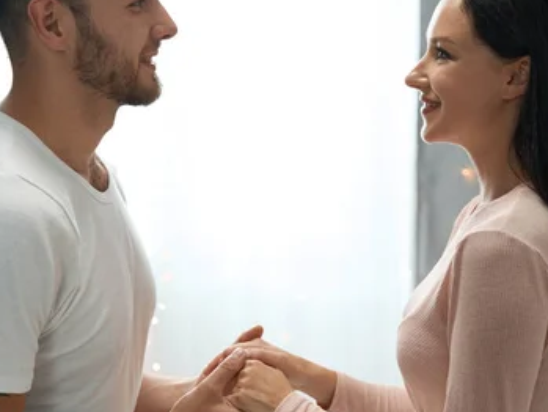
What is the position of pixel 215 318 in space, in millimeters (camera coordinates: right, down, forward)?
(-187, 361, 3408)

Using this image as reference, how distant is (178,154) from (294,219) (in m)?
0.42

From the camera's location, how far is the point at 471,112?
64.9 inches

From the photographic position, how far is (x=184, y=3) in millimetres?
3272

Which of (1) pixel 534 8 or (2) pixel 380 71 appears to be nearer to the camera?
(1) pixel 534 8

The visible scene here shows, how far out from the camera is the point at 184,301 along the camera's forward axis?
3.40 m

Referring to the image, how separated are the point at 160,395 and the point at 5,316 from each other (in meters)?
0.68

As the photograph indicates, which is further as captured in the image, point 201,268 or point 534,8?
point 201,268

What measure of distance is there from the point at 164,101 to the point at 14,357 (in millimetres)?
2008

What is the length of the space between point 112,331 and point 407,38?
2010mm

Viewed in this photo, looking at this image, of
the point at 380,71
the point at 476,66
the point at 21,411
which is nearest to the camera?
the point at 21,411

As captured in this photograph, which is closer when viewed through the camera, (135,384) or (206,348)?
(135,384)

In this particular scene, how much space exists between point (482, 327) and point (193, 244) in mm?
1983

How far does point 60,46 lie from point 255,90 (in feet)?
5.86

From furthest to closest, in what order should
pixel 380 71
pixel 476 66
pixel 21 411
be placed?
1. pixel 380 71
2. pixel 476 66
3. pixel 21 411

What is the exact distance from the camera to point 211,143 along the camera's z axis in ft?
10.9

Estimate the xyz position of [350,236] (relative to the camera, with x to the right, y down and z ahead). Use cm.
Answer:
(24, 10, 336)

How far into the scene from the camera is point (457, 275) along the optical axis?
1.51 m

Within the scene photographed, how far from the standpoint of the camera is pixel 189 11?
3.28 metres

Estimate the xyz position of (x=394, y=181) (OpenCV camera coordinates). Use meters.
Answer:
(0.38, -0.08, 3.34)

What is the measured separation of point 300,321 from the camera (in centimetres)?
340

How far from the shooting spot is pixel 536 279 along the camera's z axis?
4.82 ft

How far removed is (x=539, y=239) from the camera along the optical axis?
150 cm
